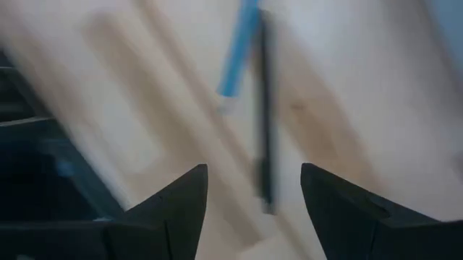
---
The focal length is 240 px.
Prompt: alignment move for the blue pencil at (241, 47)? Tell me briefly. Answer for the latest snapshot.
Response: It needs 0.4 centimeters left and 5.4 centimeters up.

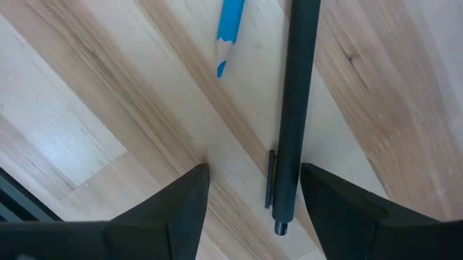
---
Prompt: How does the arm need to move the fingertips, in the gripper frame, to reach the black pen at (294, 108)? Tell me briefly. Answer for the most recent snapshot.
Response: Shift 1.3 centimeters right, 3.2 centimeters up and 0.8 centimeters back.

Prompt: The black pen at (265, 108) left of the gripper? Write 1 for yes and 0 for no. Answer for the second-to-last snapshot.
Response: 0

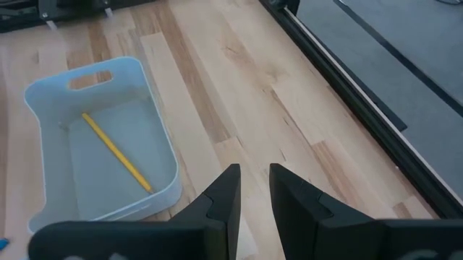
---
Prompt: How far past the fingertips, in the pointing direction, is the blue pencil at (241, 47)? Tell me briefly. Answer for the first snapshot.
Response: 8.1 centimeters or so.

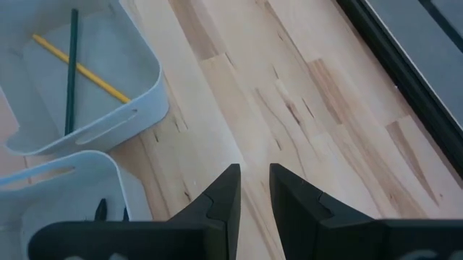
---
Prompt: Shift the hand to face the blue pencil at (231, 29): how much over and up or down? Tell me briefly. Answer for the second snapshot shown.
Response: Adjust 1.1 centimeters left and 6.1 centimeters up.

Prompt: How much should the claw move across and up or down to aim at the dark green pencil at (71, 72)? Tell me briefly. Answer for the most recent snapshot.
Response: 20.6 centimeters left and 2.4 centimeters up, then it's aligned.

